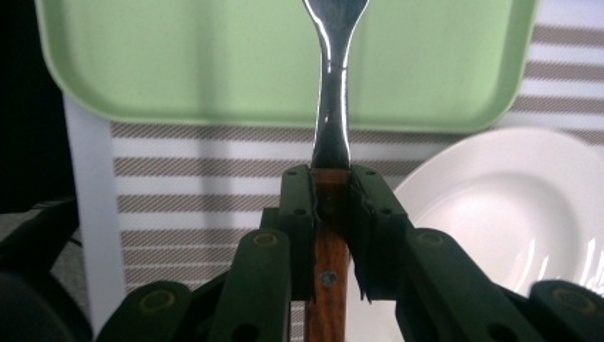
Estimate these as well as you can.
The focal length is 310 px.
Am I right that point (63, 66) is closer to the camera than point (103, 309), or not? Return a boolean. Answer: True
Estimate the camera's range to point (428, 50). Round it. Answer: 0.19 metres.
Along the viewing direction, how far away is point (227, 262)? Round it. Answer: 0.21 metres.
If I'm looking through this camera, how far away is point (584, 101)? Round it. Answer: 0.22 metres.
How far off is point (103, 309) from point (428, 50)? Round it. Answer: 0.27 metres.
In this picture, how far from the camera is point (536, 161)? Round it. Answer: 0.19 metres.
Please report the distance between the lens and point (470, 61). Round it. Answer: 0.20 metres.
